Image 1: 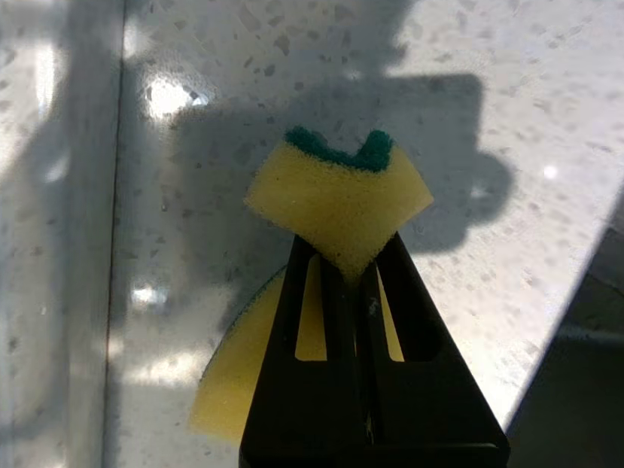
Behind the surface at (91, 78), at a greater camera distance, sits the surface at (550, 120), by 1.3 inches.
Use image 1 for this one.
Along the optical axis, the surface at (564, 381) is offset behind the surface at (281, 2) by 13.4 inches.
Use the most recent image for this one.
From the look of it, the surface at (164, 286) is 5.6 inches from the camera.
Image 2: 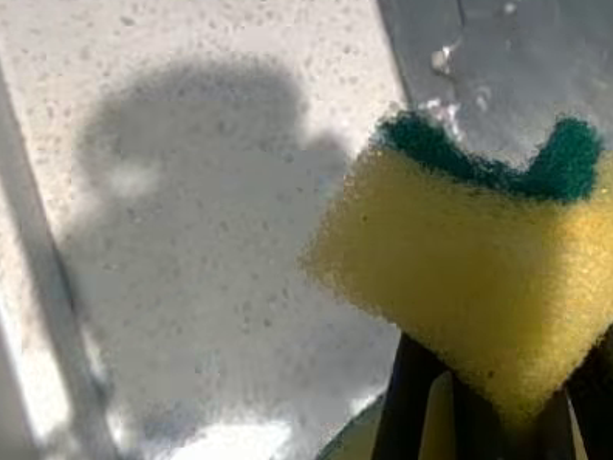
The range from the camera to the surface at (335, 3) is 16.3 inches.
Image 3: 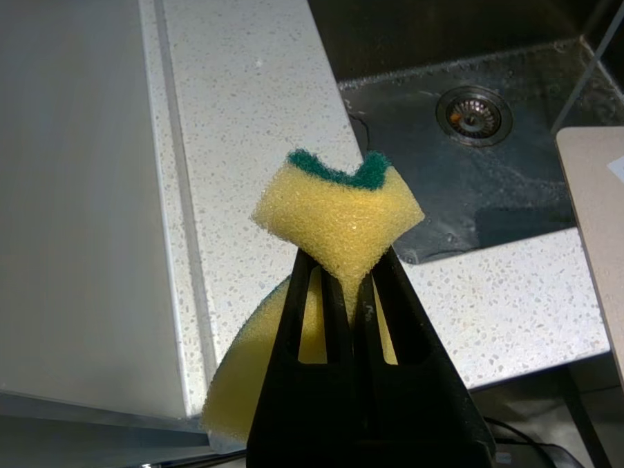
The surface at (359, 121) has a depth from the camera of 27.3 inches.
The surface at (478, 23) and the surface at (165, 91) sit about 20.4 inches from each other.
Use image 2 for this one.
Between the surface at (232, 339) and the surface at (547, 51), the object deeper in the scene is the surface at (547, 51).
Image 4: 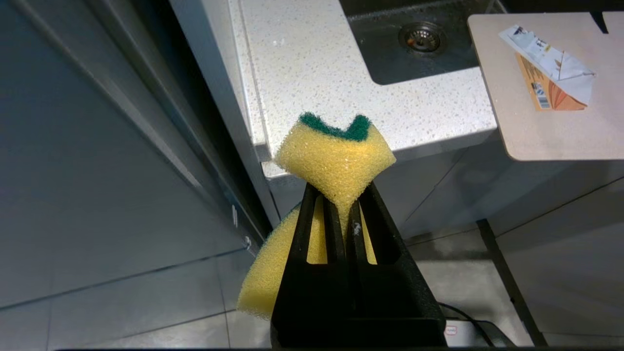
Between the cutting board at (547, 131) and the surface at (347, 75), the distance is 10.1 inches.
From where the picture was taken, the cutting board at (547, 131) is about 15.2 inches away.
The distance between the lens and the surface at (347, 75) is 16.7 inches.
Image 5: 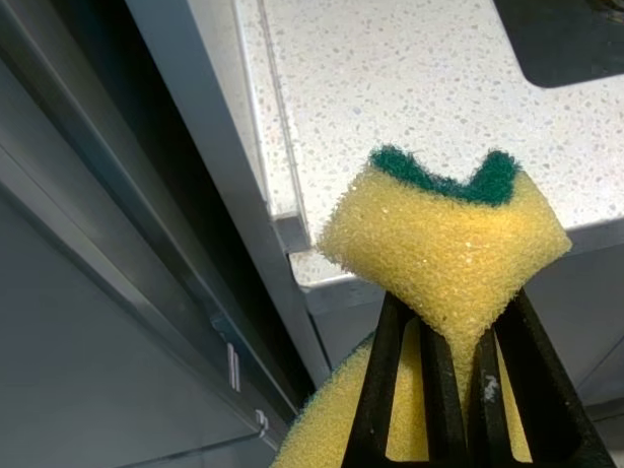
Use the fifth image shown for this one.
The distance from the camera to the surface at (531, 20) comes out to 28.5 inches.
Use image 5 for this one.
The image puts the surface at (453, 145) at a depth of 15.4 inches.
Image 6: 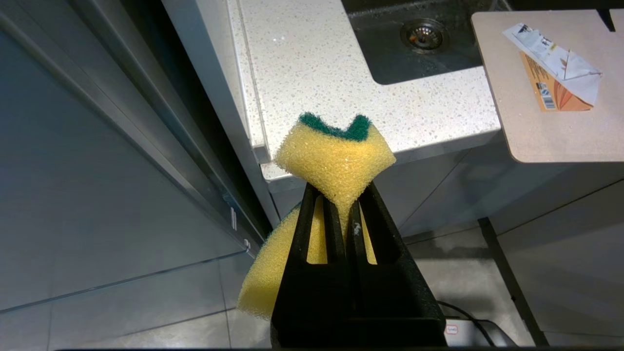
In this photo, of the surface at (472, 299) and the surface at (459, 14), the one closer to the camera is the surface at (459, 14).
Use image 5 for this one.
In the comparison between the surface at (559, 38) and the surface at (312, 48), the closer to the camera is the surface at (312, 48).
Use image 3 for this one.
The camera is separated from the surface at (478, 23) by 27.3 inches.
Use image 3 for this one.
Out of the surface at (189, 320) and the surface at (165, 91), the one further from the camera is the surface at (165, 91).
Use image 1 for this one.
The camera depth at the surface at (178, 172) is 5.1 inches.
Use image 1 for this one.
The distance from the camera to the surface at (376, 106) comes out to 5.1 inches.
